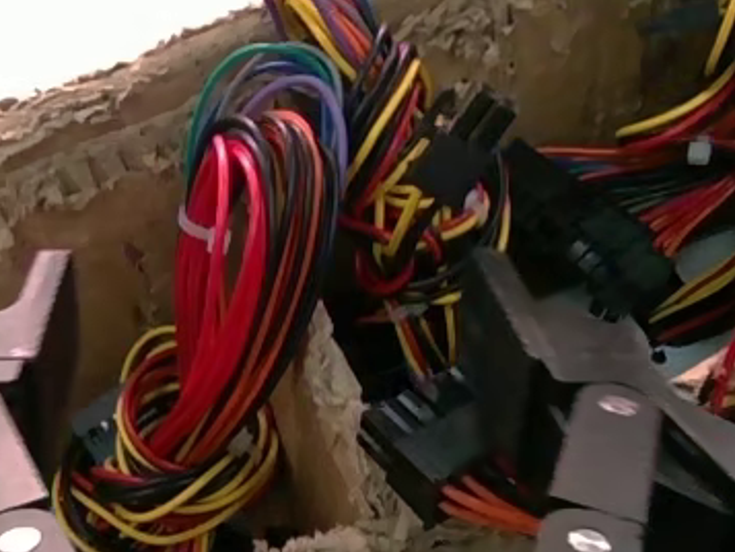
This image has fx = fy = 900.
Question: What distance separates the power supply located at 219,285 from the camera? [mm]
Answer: Somewhere near 170 millimeters.

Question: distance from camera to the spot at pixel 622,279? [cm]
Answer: Roughly 22.6 centimeters from the viewpoint.

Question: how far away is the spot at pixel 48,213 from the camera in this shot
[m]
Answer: Maybe 0.194 meters.

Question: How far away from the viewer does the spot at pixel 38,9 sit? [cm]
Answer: 66.0 centimeters or so.

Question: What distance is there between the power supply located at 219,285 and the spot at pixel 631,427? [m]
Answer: About 0.084 meters apart.

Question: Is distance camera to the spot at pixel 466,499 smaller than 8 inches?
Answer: Yes.

